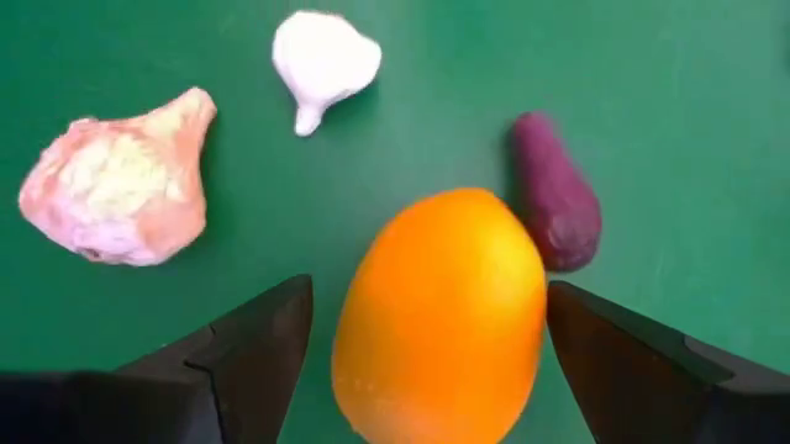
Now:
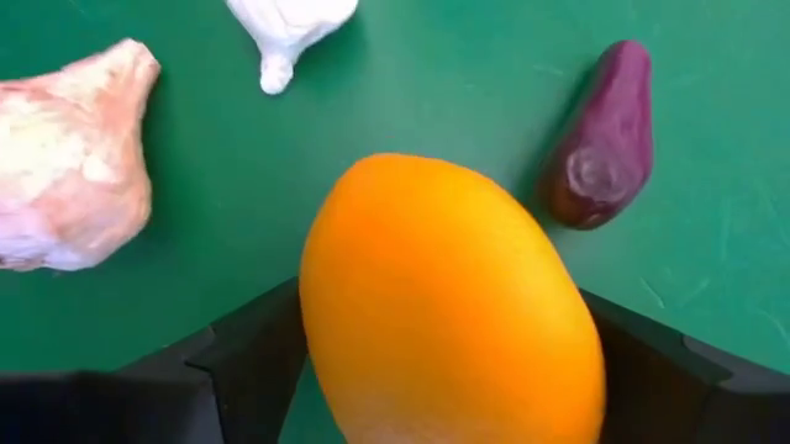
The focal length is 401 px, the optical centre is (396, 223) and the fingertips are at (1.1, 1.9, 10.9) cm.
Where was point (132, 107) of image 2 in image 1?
[197, 143]
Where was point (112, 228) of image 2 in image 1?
[180, 235]
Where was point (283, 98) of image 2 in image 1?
[311, 139]
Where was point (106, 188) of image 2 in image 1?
[179, 205]
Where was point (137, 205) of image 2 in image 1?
[197, 218]
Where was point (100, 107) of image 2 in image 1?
[176, 144]
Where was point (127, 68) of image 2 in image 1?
[195, 112]
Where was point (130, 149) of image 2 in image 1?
[194, 176]
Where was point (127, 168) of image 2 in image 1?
[192, 190]
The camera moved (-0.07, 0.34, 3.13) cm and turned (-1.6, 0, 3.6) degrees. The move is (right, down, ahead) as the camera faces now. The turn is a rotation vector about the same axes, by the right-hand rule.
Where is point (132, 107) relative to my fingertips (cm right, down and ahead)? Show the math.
In image 1: (197, 143)
Lens distortion: small
Without the rotation = (197, 143) rotated by (1.6, 0, -3.6) degrees = (191, 144)
Parallax in x = 191 − 132 = 59 px
Pixels from centre = 191 − 396 = -205 px
Depth = (focal length × move right − pixels from centre × move ahead) ÷ parallax = (401 × (-0.07) − (-205) × 3.13) ÷ 59 = (-28.07 − (-641.65)) ÷ 59 = 613.58 ÷ 59 = 10.4 cm
Right of the camera = (x − centre x) × depth ÷ focal length = (132 − 396) × 10.4 ÷ 401 = -6.8 cm
Down from the camera = (y − centre y) × depth ÷ focal length = (107 − 223) × 10.4 ÷ 401 = -3.0 cm
Offset = (right, down, depth) − fingertips = (-6.8, -3.0, 10.4) − (1.1, 1.9, 10.9) = (-7.9, -4.9, -0.5) cm
Between the fingers? no
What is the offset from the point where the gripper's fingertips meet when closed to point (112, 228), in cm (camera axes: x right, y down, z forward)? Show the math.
In image 1: (180, 235)
Lens distortion: small
Without the rotation = (180, 235) rotated by (1.6, 0, -3.6) degrees = (181, 237)
Parallax in x = 181 − 112 = 69 px
Pixels from centre = 181 − 396 = -215 px
Depth = (focal length × move right − pixels from centre × move ahead) ÷ parallax = (401 × (-0.07) − (-215) × 3.13) ÷ 69 = (-28.07 − (-672.95)) ÷ 69 = 644.88 ÷ 69 = 9.3 cm
Right of the camera = (x − centre x) × depth ÷ focal length = (112 − 396) × 9.3 ÷ 401 = -6.6 cm
Down from the camera = (y − centre y) × depth ÷ focal length = (228 − 223) × 9.3 ÷ 401 = 0.1 cm
Offset = (right, down, depth) − fingertips = (-6.6, 0.1, 9.3) − (1.1, 1.9, 10.9) = (-7.7, -1.8, -1.6) cm
Between the fingers? no
